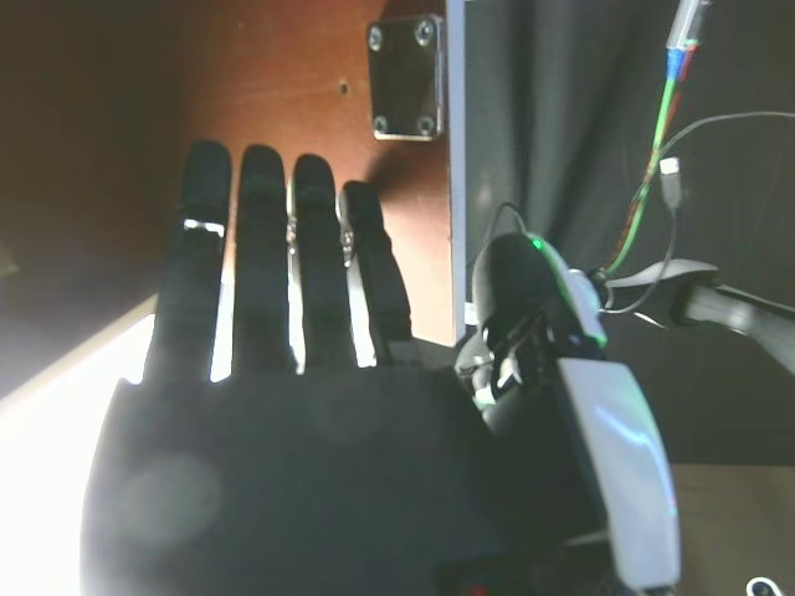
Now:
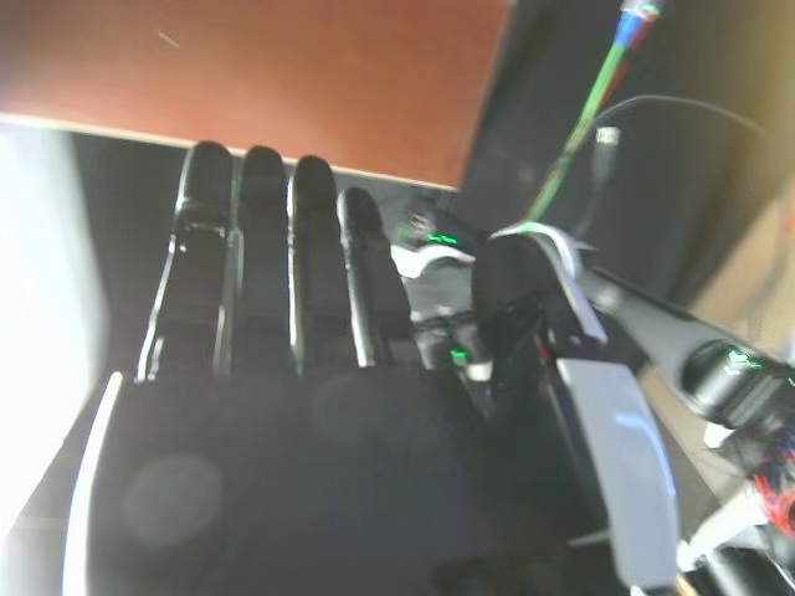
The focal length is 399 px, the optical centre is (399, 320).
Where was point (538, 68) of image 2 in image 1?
[629, 103]
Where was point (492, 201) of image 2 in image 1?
[609, 237]
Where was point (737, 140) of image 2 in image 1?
out of view
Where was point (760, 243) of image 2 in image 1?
out of view
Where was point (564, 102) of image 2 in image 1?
hidden
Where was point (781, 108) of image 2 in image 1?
out of view
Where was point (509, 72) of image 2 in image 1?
[600, 115]
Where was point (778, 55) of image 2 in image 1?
out of view
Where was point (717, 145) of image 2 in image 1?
out of view
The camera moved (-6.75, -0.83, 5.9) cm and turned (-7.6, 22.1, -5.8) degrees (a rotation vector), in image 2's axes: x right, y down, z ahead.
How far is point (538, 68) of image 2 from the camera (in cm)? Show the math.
Same point in image 1: (629, 103)
Lens distortion: too large to triangulate
Depth ≈ 66.0 cm
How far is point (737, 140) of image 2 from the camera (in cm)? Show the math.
Same point in image 1: out of view, so can't triangulate
Depth ≈ 78.5 cm
